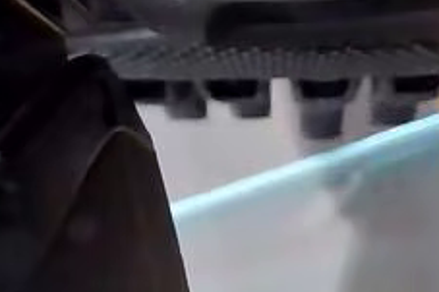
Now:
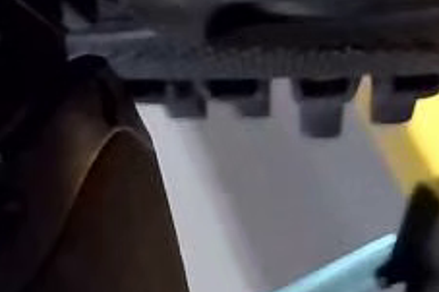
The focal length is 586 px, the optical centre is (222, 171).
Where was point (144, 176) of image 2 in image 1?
on the gripper
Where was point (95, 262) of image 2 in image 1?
on the gripper
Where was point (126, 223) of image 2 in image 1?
on the gripper
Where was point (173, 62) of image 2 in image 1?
on the gripper
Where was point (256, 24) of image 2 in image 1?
on the gripper
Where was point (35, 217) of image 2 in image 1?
on the gripper
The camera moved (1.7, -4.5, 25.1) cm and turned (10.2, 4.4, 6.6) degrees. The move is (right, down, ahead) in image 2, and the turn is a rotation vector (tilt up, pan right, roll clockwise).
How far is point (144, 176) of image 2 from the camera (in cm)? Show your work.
Match in image 1: it moves with the camera, so can't triangulate
Depth by eye: about 7.1 cm
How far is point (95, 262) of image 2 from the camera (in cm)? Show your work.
Match in image 1: it moves with the camera, so can't triangulate
Depth by eye: about 6.1 cm
